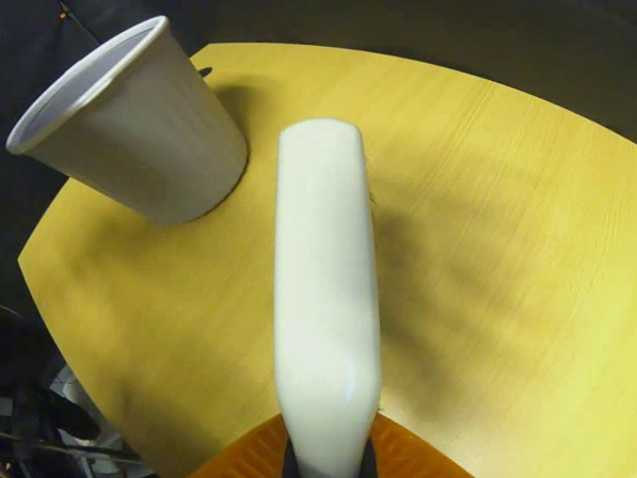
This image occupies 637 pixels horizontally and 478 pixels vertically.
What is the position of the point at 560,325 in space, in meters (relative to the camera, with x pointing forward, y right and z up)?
(0.185, 0.167, -0.061)

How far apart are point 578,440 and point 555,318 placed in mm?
107

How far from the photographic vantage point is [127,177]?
238mm

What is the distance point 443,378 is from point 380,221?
0.14 meters

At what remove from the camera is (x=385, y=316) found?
0.761ft

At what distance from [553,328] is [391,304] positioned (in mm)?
120

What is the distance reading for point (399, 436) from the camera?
0.324 feet

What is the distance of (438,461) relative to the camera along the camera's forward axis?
3.23 inches

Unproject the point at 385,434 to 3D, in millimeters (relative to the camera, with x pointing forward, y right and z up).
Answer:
(101, 24, -78)

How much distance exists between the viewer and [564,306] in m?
0.19

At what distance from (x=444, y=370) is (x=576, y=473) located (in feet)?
0.50

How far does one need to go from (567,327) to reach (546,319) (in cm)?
1.8

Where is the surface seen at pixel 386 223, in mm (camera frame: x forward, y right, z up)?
(261, 53, 14)

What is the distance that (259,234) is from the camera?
293 millimetres

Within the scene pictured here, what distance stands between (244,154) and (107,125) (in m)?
0.15

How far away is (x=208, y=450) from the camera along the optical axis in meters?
0.23

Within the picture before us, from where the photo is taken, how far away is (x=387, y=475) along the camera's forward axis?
3.08 inches

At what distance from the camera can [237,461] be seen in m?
0.09
